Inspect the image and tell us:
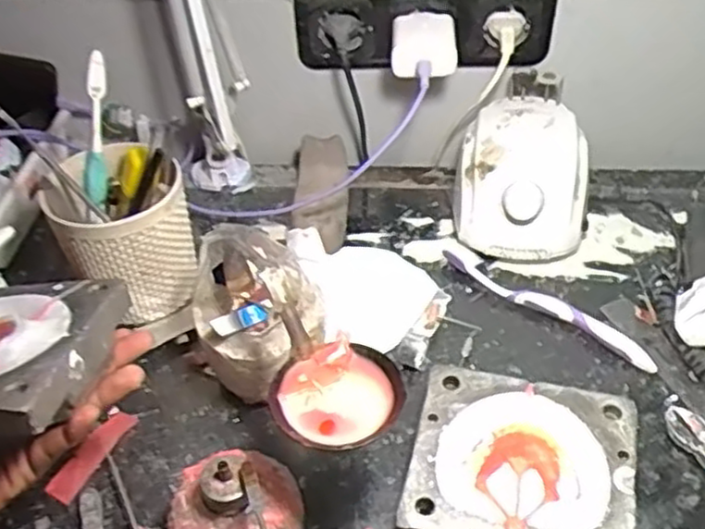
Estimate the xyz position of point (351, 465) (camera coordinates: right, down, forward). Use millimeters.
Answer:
(-1, 130, 477)

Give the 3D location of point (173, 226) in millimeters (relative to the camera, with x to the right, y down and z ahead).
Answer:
(-127, -27, 521)

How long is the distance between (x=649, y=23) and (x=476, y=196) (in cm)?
22.8

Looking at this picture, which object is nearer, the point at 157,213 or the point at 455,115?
the point at 157,213

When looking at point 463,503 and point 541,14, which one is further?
point 541,14

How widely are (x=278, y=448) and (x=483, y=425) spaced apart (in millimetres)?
136

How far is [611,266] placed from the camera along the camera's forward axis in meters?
0.60

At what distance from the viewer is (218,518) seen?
398mm

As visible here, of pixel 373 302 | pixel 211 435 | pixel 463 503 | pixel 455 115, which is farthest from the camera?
pixel 455 115

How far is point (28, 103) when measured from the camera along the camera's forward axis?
0.68 meters

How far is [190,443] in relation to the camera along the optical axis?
1.615ft

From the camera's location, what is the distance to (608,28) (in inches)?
25.11

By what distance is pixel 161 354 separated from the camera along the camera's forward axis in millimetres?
543

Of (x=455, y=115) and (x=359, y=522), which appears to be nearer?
(x=359, y=522)

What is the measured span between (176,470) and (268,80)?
37.8 centimetres

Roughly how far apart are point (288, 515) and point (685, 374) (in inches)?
11.70

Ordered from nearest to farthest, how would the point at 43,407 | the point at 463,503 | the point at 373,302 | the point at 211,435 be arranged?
the point at 43,407 → the point at 463,503 → the point at 211,435 → the point at 373,302

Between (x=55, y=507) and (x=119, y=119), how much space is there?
360 millimetres

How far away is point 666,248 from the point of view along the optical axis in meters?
0.61

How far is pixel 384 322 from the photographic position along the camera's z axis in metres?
0.55

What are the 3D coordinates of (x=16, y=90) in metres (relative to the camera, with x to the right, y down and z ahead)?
(-0.304, -0.158, 0.667)

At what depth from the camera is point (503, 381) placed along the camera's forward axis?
47.1 centimetres

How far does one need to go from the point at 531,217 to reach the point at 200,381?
28.4 centimetres
